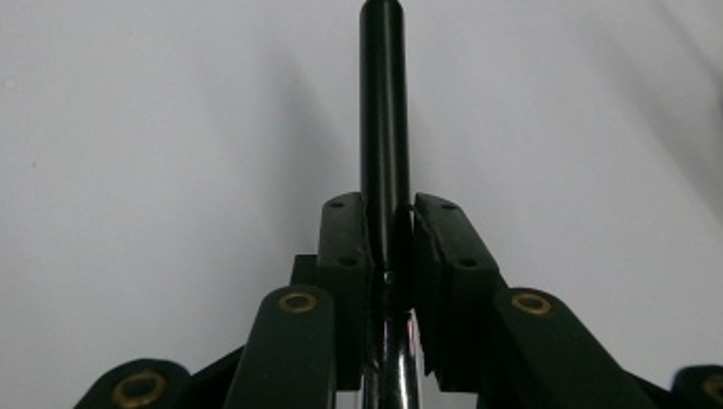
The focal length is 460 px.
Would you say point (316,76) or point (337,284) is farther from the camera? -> point (316,76)
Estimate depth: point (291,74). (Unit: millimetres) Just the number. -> 156
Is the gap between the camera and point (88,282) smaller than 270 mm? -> Yes
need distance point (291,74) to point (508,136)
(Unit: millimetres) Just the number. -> 80
